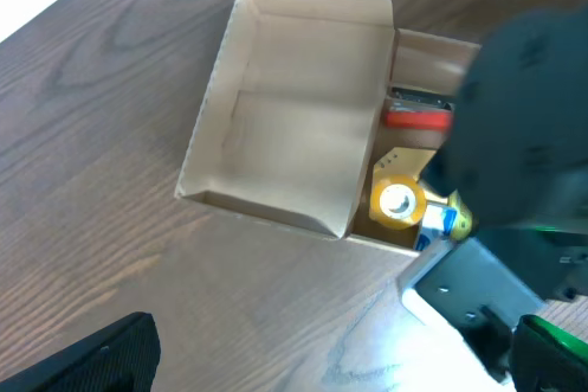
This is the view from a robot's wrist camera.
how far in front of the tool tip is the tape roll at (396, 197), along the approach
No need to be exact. 0.28m
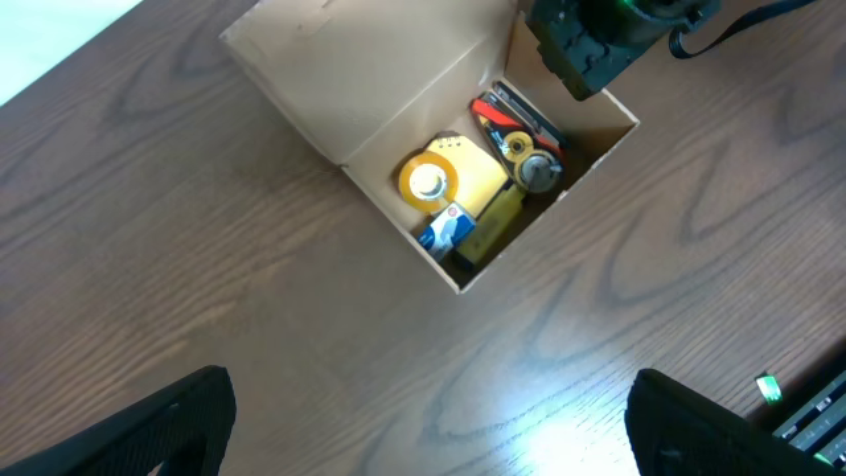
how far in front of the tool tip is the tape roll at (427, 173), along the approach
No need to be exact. 0.32m
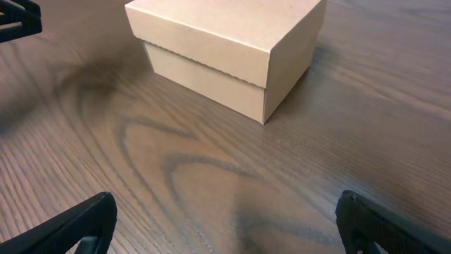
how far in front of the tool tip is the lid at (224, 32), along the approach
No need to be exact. 0.16m
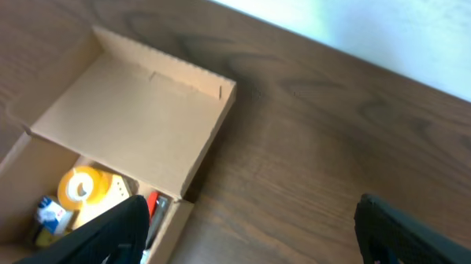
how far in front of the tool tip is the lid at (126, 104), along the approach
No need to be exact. 0.22m
